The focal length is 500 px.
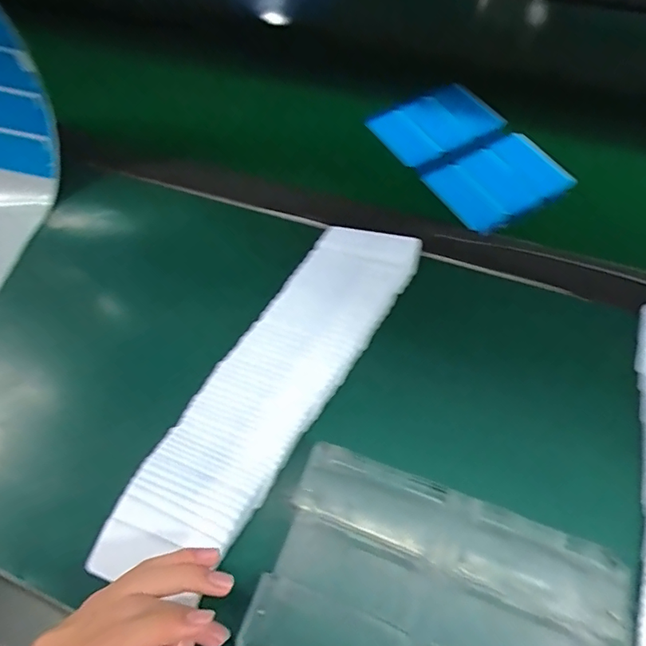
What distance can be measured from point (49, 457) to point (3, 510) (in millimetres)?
90

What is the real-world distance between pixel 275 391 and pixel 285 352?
3.3 centimetres

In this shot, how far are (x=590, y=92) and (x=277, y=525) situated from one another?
1.465 m

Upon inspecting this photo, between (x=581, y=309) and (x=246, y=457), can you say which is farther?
(x=581, y=309)

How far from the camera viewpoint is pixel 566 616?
290mm

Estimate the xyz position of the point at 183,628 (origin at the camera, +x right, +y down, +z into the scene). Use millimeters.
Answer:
(-69, 153, 249)

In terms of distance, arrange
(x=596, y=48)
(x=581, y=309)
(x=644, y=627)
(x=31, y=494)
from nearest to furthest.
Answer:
(x=644, y=627) → (x=581, y=309) → (x=31, y=494) → (x=596, y=48)

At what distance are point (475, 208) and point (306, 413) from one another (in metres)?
0.249

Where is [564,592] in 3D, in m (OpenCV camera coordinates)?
(0.143, 0.159, 0.295)

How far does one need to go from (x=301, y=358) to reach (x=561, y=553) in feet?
0.705

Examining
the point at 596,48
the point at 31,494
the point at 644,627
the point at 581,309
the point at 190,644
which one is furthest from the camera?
the point at 596,48

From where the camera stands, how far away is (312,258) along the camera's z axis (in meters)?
0.427

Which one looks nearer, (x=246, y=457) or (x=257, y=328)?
(x=246, y=457)

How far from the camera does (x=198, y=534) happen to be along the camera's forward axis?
0.329 meters

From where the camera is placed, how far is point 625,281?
1.299 ft

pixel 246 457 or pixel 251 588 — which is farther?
pixel 246 457

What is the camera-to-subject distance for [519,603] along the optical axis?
295 millimetres

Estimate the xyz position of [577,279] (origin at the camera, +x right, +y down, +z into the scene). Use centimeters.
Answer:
(20.4, -3.5, 40.0)

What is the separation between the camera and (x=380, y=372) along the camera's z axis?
1.250 ft

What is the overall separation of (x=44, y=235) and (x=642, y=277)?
53.2 cm

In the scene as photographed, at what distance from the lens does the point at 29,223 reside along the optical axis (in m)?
0.464

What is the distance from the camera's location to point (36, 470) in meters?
0.659

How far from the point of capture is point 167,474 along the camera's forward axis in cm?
34.9
